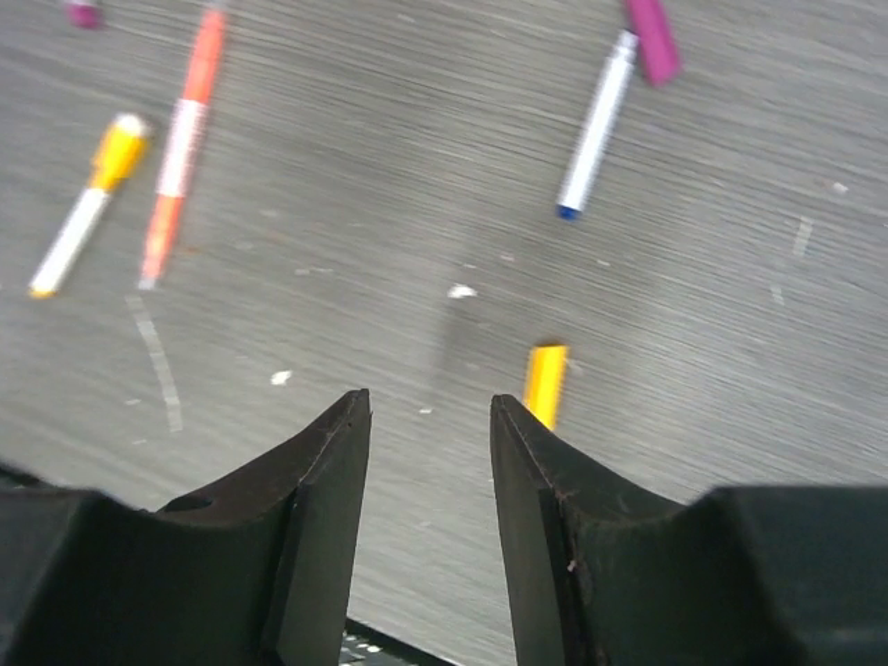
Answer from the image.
1. Compared with the yellow cap at pixel (125, 142), which side edge of the frame is the magenta cap at pixel (661, 58) closer to, right or left?
Right
2. Turn the picture a full 360 degrees. Is the yellow cap at pixel (125, 142) now to the right or left of the magenta cap at pixel (661, 58)?
Left
